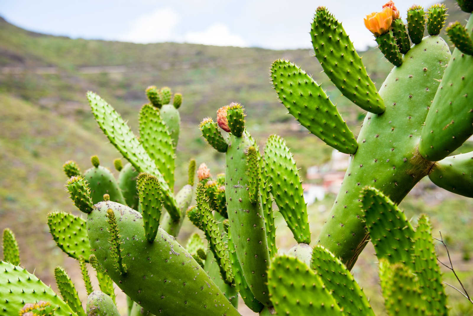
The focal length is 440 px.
What's the camera's distance to the green cactus pad seen at (387, 146) in mm? Return JSON.

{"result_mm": 651}

What's the distance from my viewpoint to pixel (234, 180) in mm? Return JSON.

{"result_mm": 593}

The green cactus pad seen at (387, 146) to pixel (234, 180), how far in mm? Return JSON.

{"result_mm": 238}

